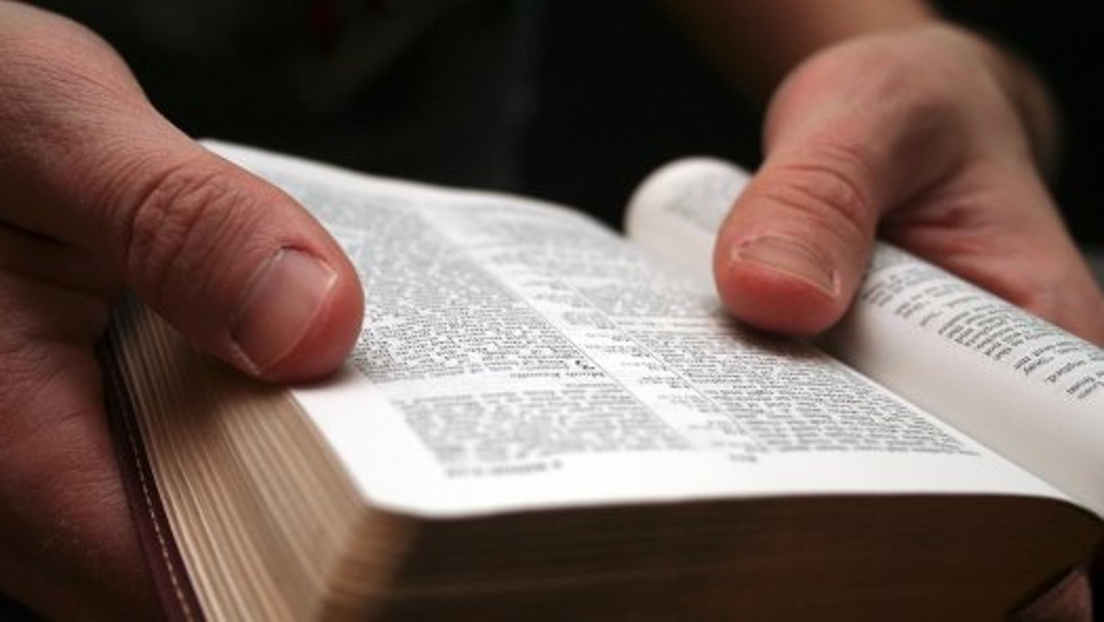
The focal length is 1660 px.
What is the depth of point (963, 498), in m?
0.227
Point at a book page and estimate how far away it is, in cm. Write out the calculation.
Location: (580, 374)
Opposite edges: (226, 152), (1054, 494)
Apparent size = sqrt((1054 - 226)**2 + (494 - 152)**2) = 896 px
Physical size ~ 13.0 cm
Depth = focal length * physical size / apparent size = 1660 * 13.0 / 896 = 24.1 cm
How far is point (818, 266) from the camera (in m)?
0.284
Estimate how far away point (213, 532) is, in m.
0.232
